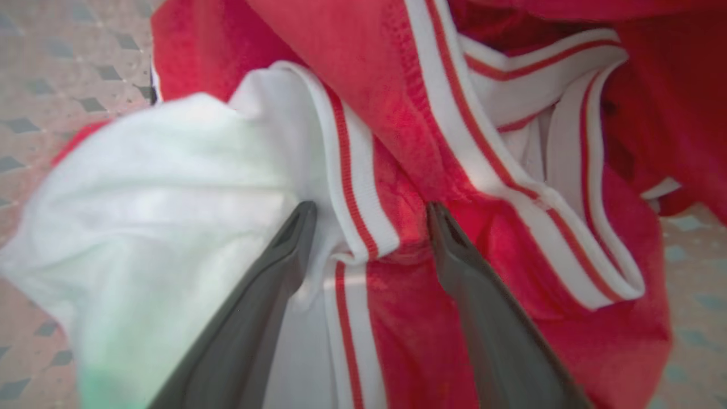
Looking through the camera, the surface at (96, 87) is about 0.084 m away.
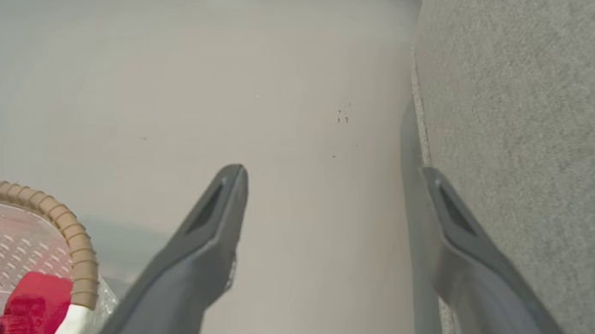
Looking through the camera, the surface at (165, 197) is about 0.399 m away.
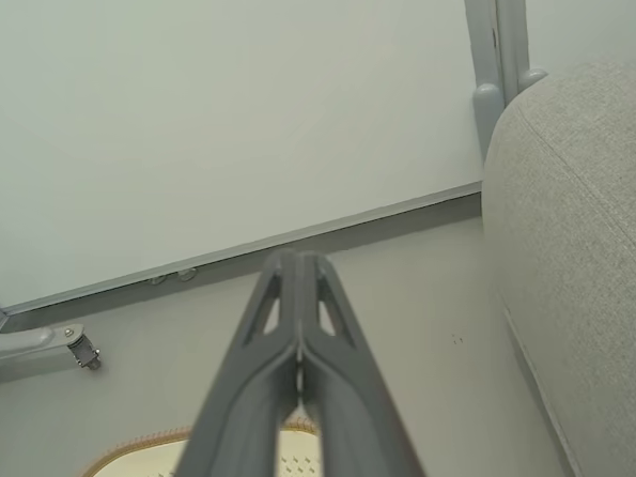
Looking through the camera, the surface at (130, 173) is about 0.831 m away.
